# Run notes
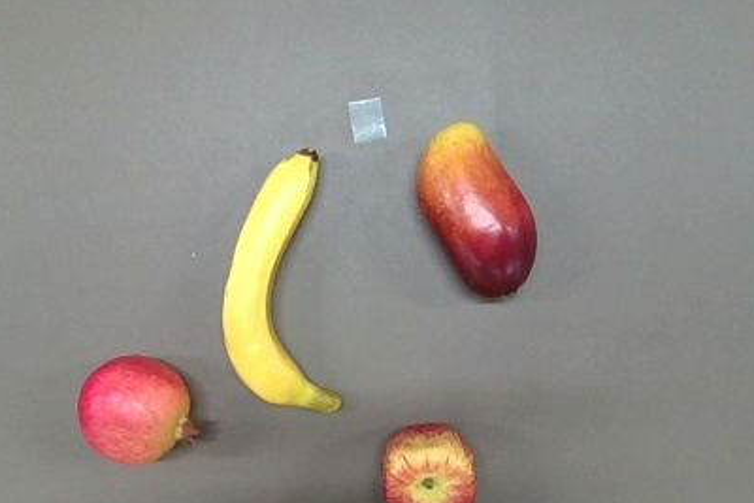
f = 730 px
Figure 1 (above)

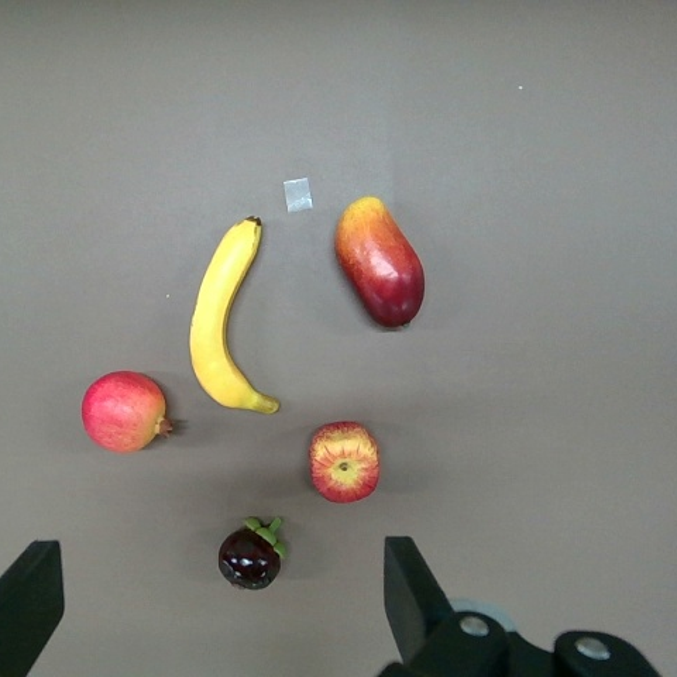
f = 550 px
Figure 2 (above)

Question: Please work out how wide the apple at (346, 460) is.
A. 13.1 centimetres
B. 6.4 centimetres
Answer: B.

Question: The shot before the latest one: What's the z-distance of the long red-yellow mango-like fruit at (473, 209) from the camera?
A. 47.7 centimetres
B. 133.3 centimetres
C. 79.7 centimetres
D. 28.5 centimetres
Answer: A.

